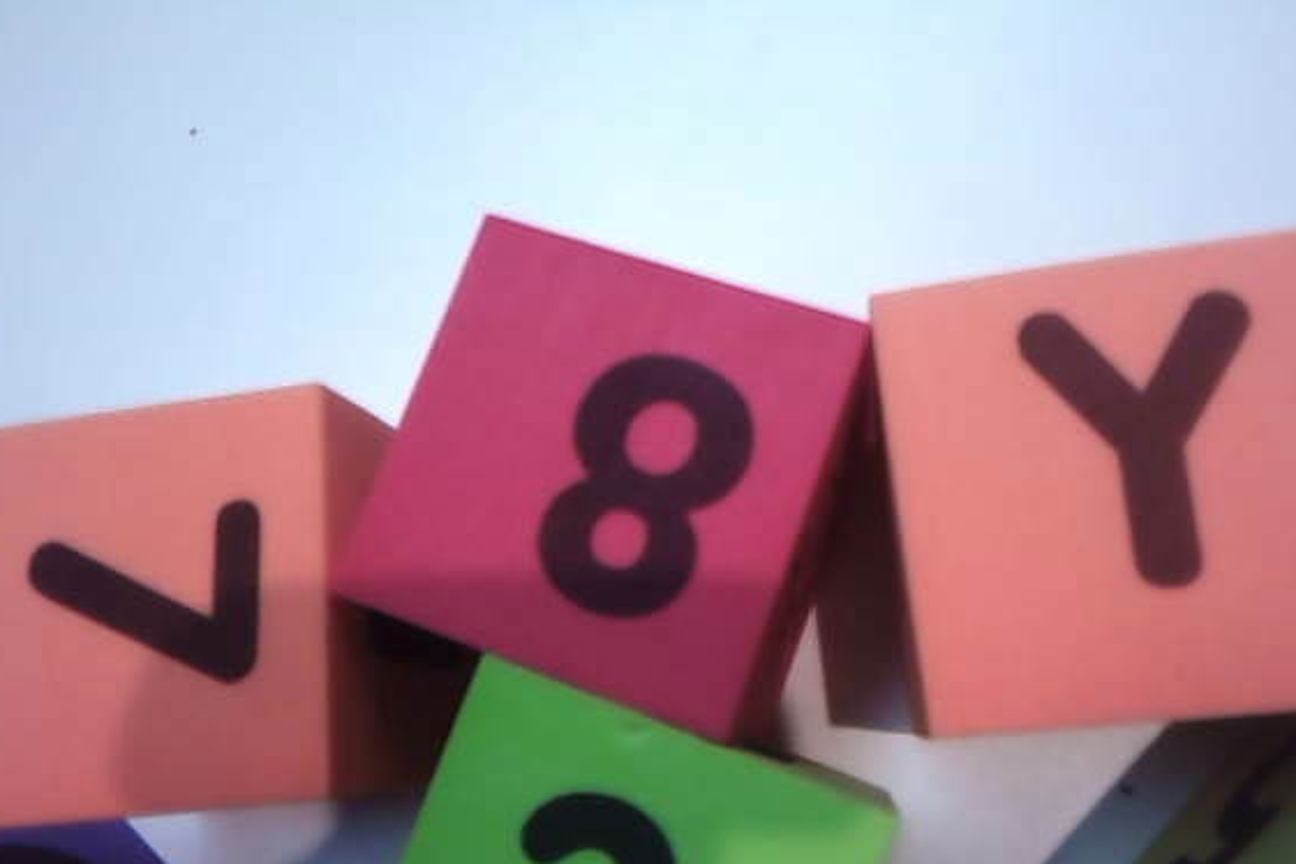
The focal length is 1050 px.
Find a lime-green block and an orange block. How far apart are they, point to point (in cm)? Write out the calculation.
Lime-green block: at (740, 862), depth ≈ 11.0 cm
Orange block: at (153, 654), depth ≈ 12.5 cm
Difference in the image plane ≈ 7.2 cm
Depth difference = 12.5 - 11.0 = 1.5 cm
Distance = √(difference in the image plane² + depth difference²) = √(7.2² + 1.5²) = 7.4 cm
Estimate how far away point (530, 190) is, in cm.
18.6
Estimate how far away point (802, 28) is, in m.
0.183
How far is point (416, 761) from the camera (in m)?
0.146
